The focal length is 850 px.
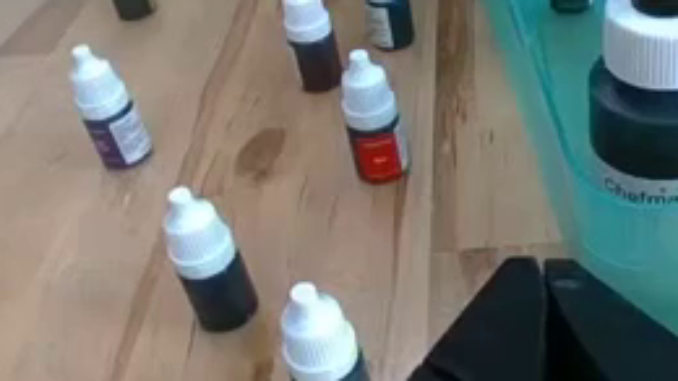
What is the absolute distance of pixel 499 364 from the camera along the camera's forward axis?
74 millimetres

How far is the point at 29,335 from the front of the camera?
279 millimetres

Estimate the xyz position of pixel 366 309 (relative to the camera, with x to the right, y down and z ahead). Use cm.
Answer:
(0.9, 3.5, 25.8)

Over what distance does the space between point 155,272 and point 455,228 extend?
0.322 feet

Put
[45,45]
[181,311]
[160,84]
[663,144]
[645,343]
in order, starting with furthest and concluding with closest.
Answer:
[45,45]
[160,84]
[181,311]
[663,144]
[645,343]

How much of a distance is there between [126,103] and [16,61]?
0.388ft

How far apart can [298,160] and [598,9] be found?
5.82 inches

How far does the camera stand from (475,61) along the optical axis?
0.35 m

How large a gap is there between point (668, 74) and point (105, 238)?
0.20 m

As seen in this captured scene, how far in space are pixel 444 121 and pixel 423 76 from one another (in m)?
0.03

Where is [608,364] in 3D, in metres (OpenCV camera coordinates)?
(0.024, 0.015, 0.073)

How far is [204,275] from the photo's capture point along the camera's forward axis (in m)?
0.24

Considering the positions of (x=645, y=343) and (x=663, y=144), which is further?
(x=663, y=144)

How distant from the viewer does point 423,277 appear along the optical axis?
0.859 ft

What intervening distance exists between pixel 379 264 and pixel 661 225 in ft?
0.36

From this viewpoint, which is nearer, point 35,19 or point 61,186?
point 61,186

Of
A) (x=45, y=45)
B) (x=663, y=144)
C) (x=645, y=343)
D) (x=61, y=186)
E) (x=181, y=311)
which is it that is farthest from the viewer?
(x=45, y=45)

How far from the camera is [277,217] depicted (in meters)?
0.30

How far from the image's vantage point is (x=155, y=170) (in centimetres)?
33.0

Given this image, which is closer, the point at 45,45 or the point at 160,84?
the point at 160,84

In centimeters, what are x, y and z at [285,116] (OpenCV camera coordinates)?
(-2.0, -3.0, 34.1)

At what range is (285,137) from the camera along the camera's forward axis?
0.33 metres

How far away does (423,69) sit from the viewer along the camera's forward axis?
350mm
